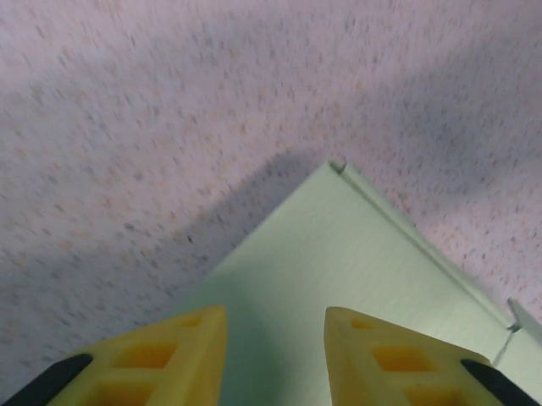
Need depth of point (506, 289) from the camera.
7.3 inches
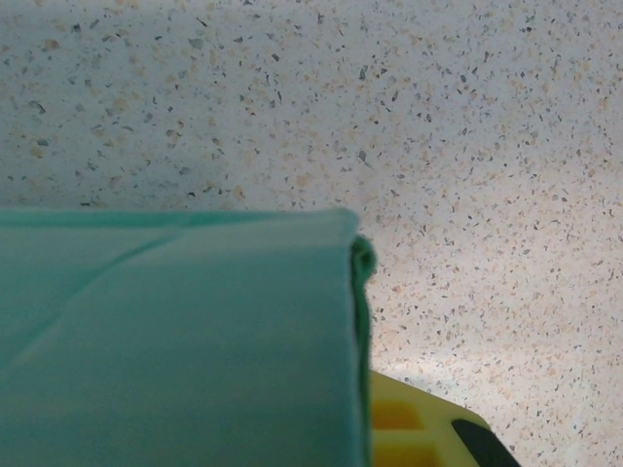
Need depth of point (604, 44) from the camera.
7.4 inches
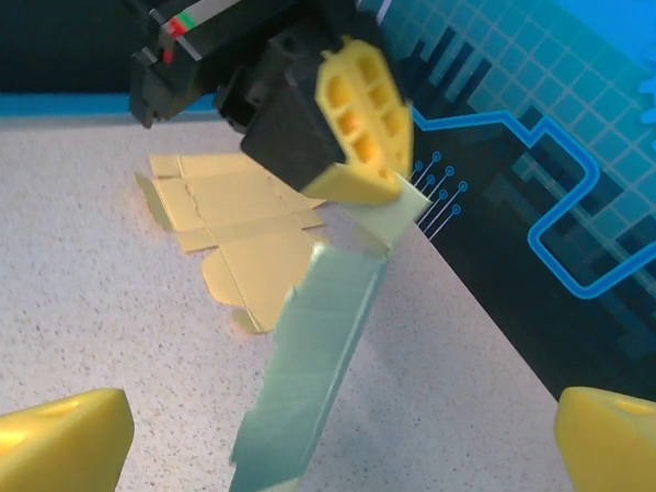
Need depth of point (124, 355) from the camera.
18.4 inches
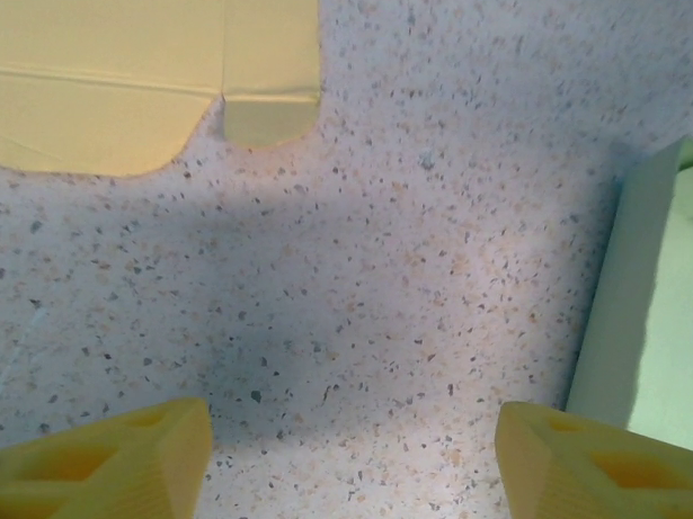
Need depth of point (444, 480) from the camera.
6.3 inches
